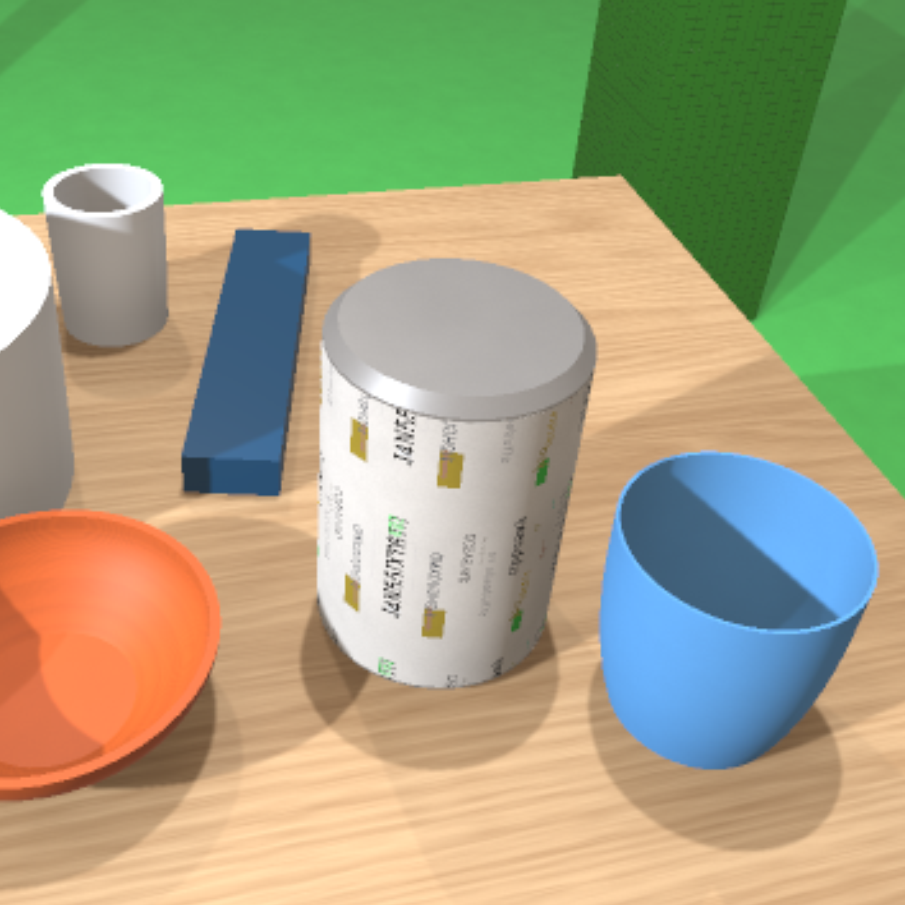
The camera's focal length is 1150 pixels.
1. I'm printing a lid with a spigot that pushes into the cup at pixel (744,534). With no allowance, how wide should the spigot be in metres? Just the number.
0.067
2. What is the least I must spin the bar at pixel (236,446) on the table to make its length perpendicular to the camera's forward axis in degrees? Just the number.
88
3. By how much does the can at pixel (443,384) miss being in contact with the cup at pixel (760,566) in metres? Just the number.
0.014
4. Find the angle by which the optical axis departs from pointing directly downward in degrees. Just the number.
50
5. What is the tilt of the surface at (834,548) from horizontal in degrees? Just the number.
89
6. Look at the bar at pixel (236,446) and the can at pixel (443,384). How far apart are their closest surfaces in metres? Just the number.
0.035
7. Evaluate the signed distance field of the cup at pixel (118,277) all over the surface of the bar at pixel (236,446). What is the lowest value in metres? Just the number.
0.023
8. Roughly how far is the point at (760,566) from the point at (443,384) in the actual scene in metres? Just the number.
0.133
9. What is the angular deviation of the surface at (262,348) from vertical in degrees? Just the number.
90
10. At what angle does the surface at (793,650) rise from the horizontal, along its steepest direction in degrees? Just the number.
89
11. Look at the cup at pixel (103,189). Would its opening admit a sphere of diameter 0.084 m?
No
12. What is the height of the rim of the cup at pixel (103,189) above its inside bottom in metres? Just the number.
0.054
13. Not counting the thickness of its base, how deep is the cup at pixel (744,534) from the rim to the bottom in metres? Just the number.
0.065
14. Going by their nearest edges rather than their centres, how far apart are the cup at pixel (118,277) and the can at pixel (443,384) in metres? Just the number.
0.145
